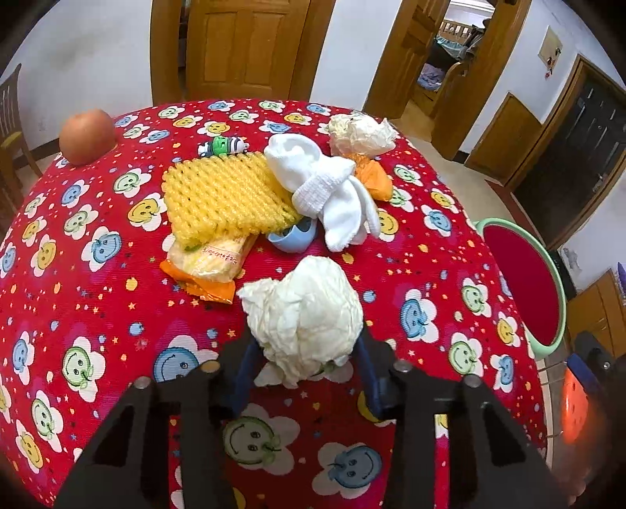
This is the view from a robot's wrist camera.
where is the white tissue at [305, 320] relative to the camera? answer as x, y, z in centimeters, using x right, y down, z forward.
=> -0.2, 2.3, 9.0
